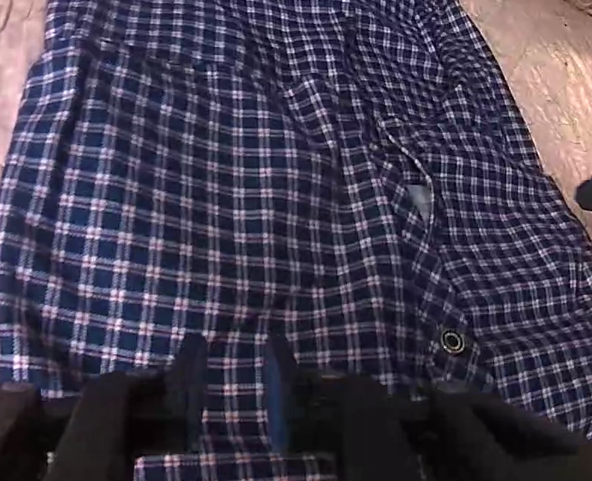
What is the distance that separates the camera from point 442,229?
31.0cm

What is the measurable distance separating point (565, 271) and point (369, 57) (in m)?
0.19

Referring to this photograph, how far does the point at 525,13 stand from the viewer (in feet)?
1.93

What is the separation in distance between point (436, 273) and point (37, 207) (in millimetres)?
193

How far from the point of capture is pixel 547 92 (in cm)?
50.7

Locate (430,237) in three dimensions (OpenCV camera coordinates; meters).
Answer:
(0.073, -0.002, 0.294)

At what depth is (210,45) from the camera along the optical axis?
268 mm

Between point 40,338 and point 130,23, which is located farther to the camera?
point 130,23

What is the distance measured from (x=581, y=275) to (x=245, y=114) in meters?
0.24

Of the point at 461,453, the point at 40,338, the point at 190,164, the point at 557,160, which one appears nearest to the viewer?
the point at 461,453

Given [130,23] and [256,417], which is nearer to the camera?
[256,417]

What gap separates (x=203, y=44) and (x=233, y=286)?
0.13 m

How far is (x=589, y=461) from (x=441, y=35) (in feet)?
1.31

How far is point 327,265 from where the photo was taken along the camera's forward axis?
9.86 inches

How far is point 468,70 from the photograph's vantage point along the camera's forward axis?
39.4cm

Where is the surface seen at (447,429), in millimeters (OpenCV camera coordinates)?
(25, 30, 84)

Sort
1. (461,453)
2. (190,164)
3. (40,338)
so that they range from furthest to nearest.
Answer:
(190,164)
(40,338)
(461,453)

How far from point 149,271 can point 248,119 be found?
0.09m

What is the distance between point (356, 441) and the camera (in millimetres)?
79

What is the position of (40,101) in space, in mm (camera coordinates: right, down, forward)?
(-99, -54, 198)

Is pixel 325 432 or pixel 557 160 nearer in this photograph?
pixel 325 432

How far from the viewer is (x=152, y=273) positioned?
0.20 meters

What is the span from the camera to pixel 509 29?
0.54m
